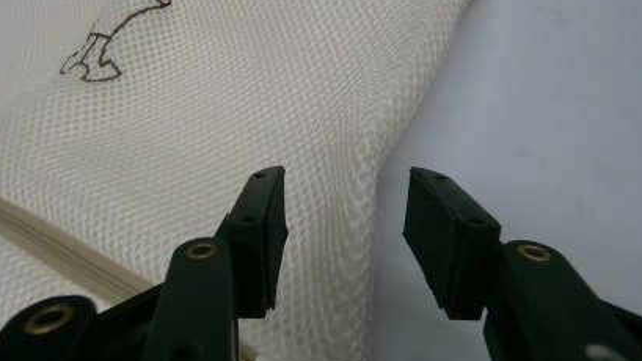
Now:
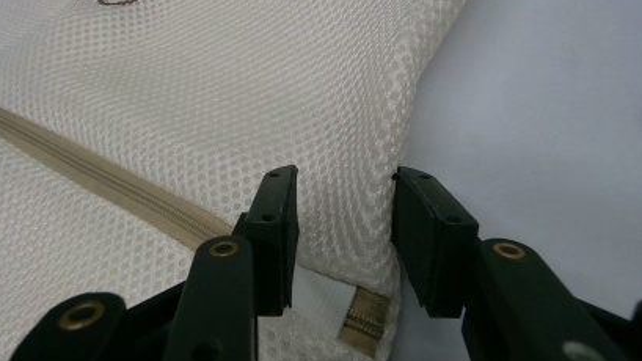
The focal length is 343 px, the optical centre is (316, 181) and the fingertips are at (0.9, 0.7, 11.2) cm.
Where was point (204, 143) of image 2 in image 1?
[179, 230]
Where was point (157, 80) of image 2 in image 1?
[137, 160]
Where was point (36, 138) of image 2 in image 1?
[10, 219]
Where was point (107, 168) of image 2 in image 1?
[82, 252]
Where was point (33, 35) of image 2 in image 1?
[14, 112]
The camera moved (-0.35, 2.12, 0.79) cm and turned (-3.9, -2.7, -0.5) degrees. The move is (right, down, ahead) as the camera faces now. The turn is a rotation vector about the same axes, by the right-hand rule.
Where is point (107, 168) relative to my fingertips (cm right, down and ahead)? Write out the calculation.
In image 1: (82, 252)
Lens distortion: small
Without the rotation = (82, 252) rotated by (3.9, 2.7, 0.5) degrees = (107, 224)
Shift in y = 224 - 168 = 56 px
Pixels from centre = 224 - 181 = 43 px
Depth = (focal length * move down - pixels from centre * move ahead) / shift = (343 * 2.12 - 43 * 0.79) / 56 = (727.16 - 33.97) / 56 = 693.19 / 56 = 12.4 cm
Right of the camera = (x - centre x) * depth / focal length = (107 - 316) * 12.4 / 343 = -7.6 cm
Down from the camera = (y - centre y) * depth / focal length = (168 - 181) * 12.4 / 343 = -0.5 cm
Offset = (right, down, depth) - fingertips = (-7.6, -0.5, 12.4) - (0.9, 0.7, 11.2) = (-8.5, -1.2, 1.2) cm
Between the fingers? no
